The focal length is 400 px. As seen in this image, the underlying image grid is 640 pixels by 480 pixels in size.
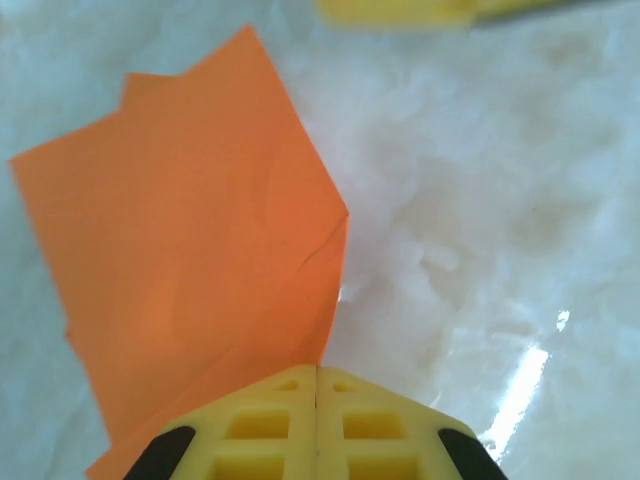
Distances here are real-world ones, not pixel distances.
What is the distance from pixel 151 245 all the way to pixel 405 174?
87 millimetres

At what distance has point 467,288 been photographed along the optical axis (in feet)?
0.42

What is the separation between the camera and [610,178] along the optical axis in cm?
13.7

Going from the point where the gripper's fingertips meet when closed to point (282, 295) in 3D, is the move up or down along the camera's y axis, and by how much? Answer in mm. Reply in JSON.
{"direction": "up", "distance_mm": 18}

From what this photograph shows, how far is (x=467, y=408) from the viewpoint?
0.12 meters

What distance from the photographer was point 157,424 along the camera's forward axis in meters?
0.11

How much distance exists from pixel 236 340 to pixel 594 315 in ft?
0.38

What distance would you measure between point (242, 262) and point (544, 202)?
4.12 inches

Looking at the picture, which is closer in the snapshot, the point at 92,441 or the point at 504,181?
the point at 92,441

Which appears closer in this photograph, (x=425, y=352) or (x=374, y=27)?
(x=425, y=352)

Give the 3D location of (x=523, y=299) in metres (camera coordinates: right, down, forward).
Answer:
(0.068, 0.018, 0.127)

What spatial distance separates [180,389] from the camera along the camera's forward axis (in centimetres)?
11.6

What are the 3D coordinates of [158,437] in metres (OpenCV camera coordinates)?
(-0.024, 0.031, 0.061)

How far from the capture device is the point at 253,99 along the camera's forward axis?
0.453 ft

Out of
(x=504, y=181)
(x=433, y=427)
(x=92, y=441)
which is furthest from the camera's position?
(x=504, y=181)

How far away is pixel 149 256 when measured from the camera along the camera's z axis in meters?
0.12

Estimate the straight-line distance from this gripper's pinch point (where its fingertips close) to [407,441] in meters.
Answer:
0.04

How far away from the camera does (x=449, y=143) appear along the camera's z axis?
13.9cm

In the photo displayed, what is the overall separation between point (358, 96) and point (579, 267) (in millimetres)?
96

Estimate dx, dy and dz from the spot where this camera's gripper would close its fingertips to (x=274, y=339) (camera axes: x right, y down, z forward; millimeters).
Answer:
(-13, -5, 27)

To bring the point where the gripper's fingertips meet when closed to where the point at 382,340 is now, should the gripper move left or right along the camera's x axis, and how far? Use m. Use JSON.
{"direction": "right", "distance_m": 0.021}

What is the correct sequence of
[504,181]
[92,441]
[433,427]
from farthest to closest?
[504,181] → [92,441] → [433,427]

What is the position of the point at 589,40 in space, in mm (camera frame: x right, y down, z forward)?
(106, -78, 150)

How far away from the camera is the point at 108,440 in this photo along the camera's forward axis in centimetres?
11.5

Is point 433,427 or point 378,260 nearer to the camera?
point 433,427

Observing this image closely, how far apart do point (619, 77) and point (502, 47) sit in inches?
1.77

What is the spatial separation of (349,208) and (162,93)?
3.02 inches
